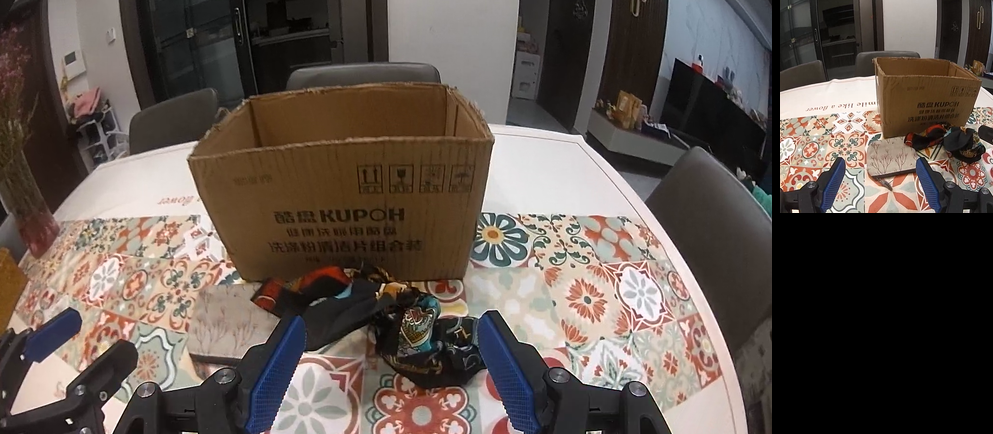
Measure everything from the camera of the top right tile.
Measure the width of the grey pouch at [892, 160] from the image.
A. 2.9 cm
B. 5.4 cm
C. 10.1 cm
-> C
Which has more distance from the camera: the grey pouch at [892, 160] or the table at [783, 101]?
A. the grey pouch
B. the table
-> B
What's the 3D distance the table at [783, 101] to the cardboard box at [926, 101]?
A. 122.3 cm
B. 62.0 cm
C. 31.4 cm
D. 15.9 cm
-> B
